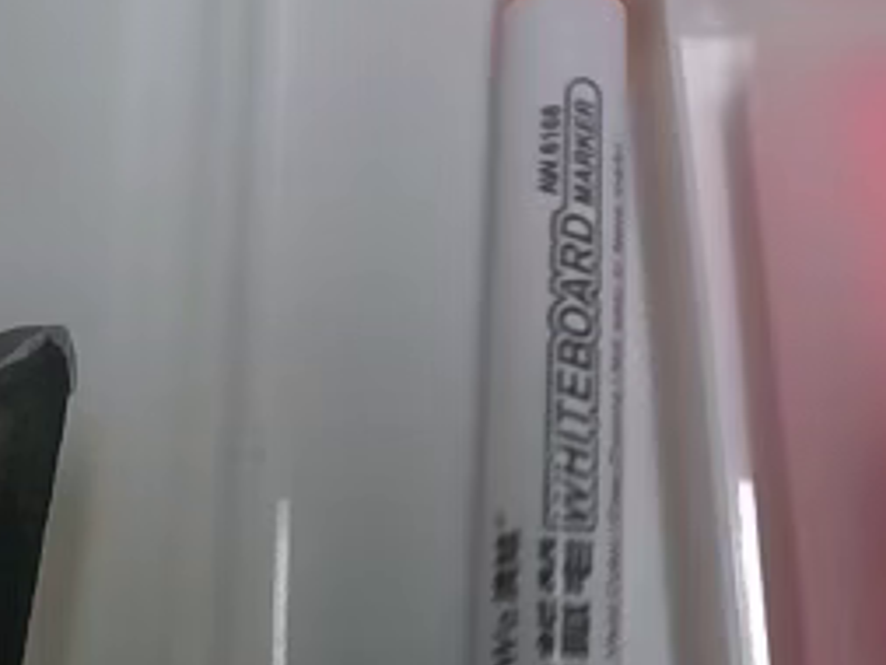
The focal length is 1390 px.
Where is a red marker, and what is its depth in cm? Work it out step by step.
Pixel: (548, 561)
Edge pixels: (481, 508), (617, 510)
Size in the image = sqrt((617 - 481)^2 + (510 - 508)^2) = 136 px
Real size: about 1.3 cm
Depth = focal length * real size / size in the image = 1390 * 1.3 / 136 = 13.3 cm
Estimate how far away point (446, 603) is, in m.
0.146
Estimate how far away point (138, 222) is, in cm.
15.5
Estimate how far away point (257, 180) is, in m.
0.165
